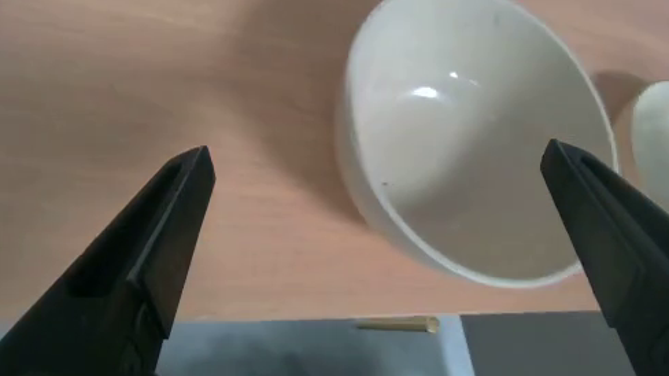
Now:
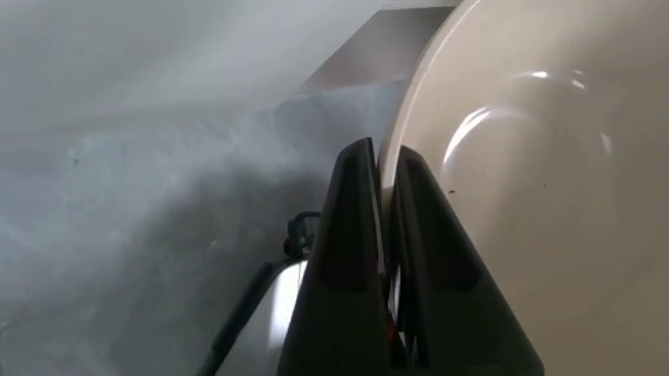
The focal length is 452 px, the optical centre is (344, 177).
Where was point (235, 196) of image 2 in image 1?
[240, 372]
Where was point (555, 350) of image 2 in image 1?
out of view
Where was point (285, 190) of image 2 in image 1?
[282, 374]
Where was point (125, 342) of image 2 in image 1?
out of view
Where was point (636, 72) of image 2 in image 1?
out of view
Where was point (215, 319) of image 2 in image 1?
out of view
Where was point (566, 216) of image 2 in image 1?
out of view
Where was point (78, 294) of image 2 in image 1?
out of view
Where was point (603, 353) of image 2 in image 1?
out of view
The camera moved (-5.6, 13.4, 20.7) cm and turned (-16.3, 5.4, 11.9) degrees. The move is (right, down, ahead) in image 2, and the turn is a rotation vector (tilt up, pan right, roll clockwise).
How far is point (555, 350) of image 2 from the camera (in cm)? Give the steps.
Same point in image 1: out of view, so can't triangulate
Depth by eye ≈ 14.3 cm
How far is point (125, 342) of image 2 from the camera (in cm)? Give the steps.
Same point in image 1: out of view, so can't triangulate
Depth by eye ≈ 65.3 cm
